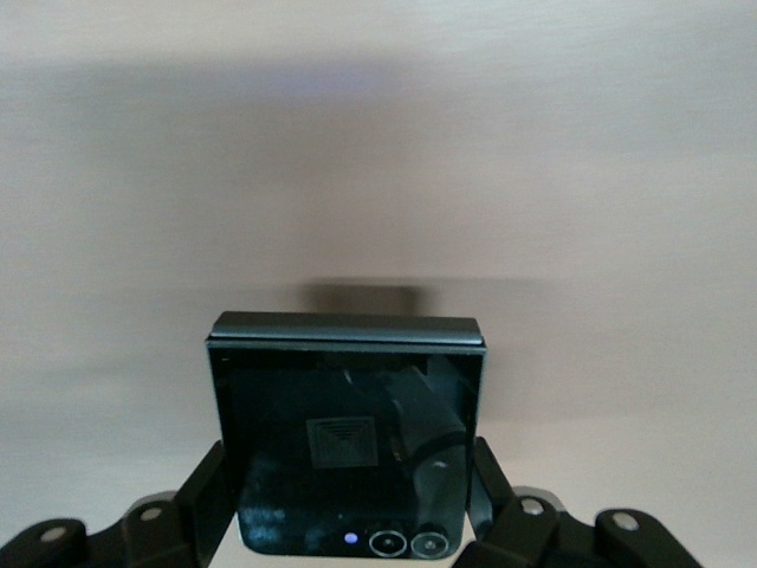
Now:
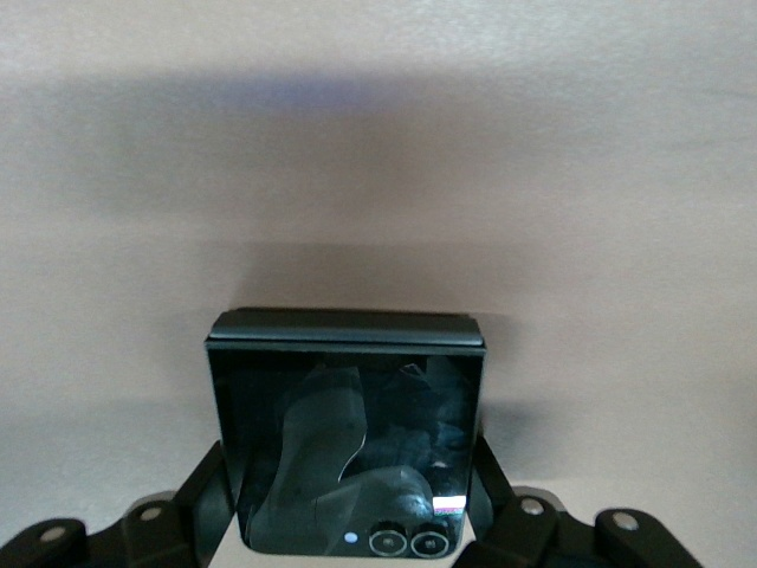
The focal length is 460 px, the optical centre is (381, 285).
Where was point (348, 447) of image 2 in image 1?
moved
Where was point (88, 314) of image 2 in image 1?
[644, 277]
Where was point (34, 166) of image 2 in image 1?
[668, 153]
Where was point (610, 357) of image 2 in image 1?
out of view
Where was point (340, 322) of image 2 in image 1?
moved
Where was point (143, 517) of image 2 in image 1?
on the gripper
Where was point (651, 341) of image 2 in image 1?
out of view
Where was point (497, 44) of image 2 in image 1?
out of view
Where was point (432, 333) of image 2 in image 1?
moved
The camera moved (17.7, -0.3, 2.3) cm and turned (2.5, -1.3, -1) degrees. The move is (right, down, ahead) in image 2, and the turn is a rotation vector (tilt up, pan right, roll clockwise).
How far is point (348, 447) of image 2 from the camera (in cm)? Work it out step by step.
Match in image 1: it moved, so can't triangulate
Estimated depth: about 12.7 cm
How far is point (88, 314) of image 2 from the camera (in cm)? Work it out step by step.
Match in image 1: (644, 277)
Lens distortion: small
With the camera's turn undone = (644, 277) rotated by (-2.5, 1.3, 1) degrees = (658, 302)
Disparity in x = 658 - 88 = 570 px
Pixels from centre = 658 - 381 = 277 px
Depth = (focal length * move right - pixels from centre * move ahead) / disparity = (460 * 17.7 - 277 * 2.3) / 570 = (8142 - 637.1) / 570 = 7504.9 / 570 = 13.2 cm
